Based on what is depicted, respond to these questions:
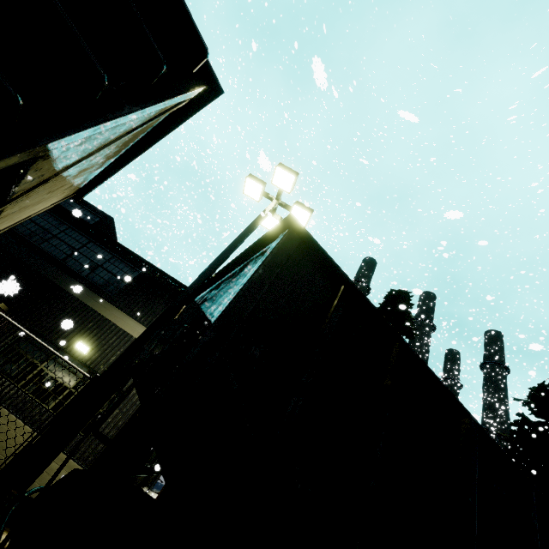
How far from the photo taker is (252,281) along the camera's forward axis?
182cm

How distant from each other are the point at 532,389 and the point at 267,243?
20.1 meters

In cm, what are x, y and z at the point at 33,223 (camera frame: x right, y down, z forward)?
(-1016, -216, 1159)

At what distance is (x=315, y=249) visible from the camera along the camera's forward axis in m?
2.22

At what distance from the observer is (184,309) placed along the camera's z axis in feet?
12.6

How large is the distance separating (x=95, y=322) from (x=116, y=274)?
7.16ft

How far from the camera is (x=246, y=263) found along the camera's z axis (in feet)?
8.58

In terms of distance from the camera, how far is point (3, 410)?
7.83 m

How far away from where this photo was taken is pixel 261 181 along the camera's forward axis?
884 centimetres

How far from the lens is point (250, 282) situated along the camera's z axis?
1.81 m

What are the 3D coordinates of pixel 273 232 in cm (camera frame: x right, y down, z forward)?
(-1, -36, 232)

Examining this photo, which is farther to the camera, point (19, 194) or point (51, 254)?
point (51, 254)

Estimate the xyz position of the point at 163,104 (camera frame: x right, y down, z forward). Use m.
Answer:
(-0.64, -0.98, 1.57)

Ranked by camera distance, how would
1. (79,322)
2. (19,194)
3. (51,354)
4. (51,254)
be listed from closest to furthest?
(19,194) < (51,354) < (79,322) < (51,254)

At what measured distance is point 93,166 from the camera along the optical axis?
2.40m

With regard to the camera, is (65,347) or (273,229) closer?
(273,229)

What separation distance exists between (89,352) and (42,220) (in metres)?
6.69

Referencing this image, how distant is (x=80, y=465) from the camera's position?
754 centimetres

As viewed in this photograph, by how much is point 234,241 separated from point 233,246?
186 millimetres

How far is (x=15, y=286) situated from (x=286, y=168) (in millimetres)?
6841

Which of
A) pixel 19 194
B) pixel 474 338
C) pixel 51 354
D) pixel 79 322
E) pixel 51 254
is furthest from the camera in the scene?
pixel 51 254

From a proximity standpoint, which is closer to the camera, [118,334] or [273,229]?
[273,229]

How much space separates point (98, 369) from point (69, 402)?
574 centimetres
